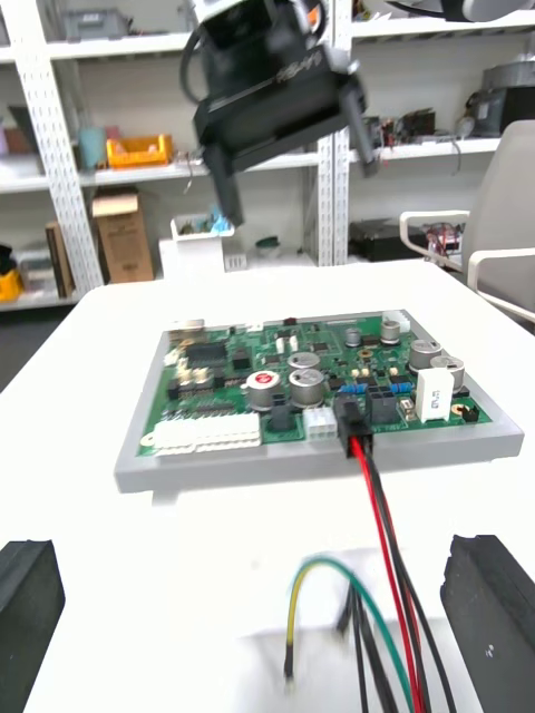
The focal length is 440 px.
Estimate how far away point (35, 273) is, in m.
2.511
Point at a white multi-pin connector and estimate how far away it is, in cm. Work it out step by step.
Pixel: (178, 437)
Edge pixels: (153, 438), (260, 429)
Span in the image = sqrt((260 - 153)^2 + (438 - 429)^2) = 107 px
Physical span: about 5.2 cm
Distance = focal length * physical span / span in the image = 440 * 5.2 / 107 = 21.4 cm
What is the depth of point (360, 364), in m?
0.277
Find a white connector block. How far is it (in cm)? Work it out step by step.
Pixel: (317, 425)
Edge pixels: (318, 407), (322, 439)
Span in the image = sqrt((322 - 318)^2 + (439 - 407)^2) = 32 px
Physical span: about 1.6 cm
Distance = focal length * physical span / span in the image = 440 * 1.6 / 32 = 22.0 cm
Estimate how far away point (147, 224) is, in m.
2.561
